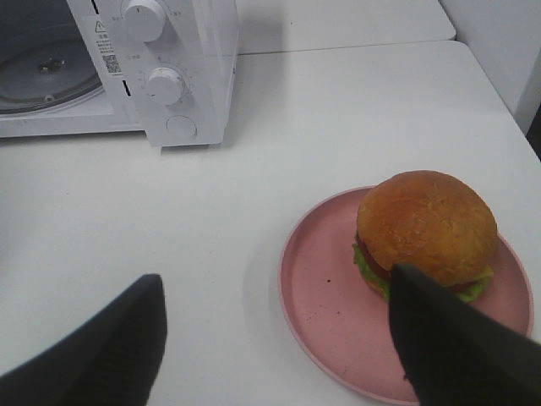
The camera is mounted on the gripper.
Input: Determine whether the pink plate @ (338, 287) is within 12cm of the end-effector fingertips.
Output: no
